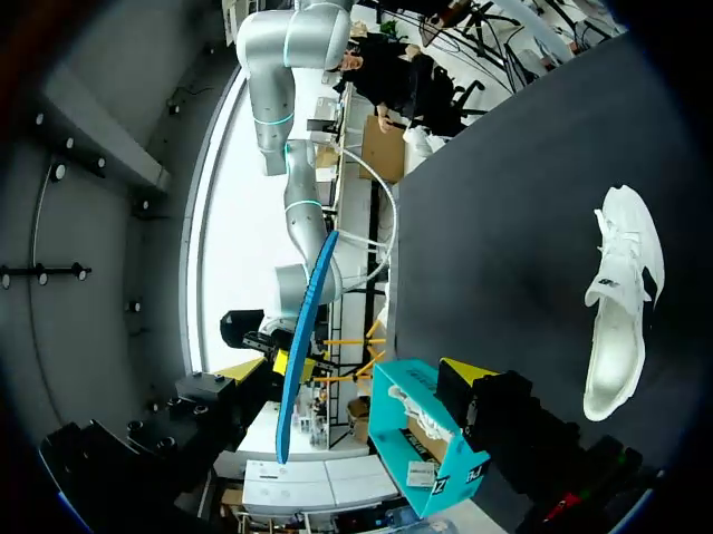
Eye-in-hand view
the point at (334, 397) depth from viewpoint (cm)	322
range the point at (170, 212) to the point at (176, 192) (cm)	28
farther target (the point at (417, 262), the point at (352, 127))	point at (352, 127)
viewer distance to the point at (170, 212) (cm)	233
